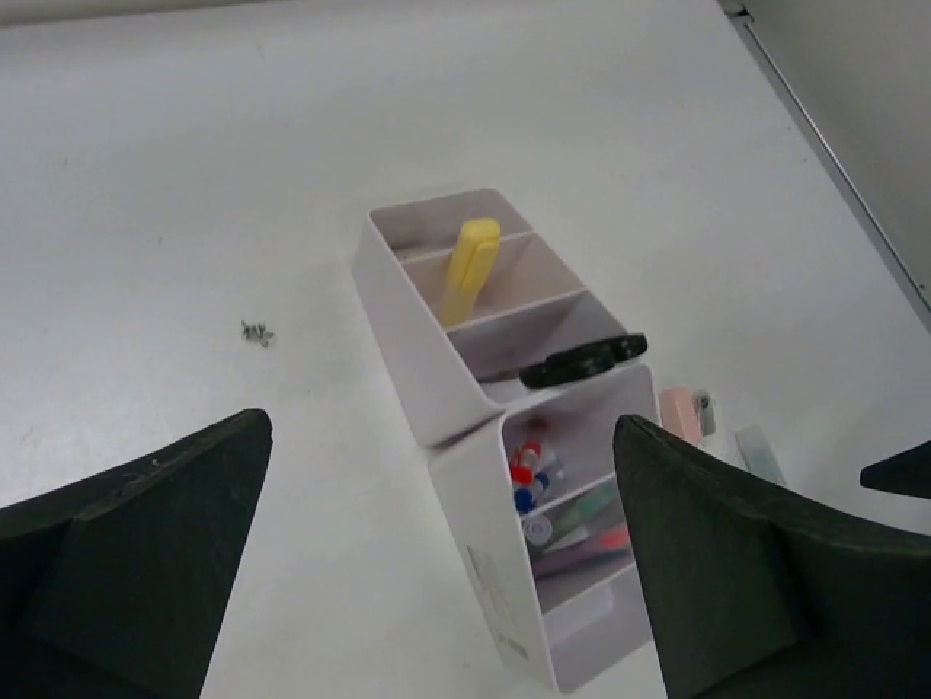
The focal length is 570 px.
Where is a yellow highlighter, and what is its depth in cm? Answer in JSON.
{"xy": [480, 236], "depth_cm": 30.3}
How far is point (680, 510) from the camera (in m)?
0.104
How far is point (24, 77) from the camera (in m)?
0.368
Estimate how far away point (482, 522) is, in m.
0.310
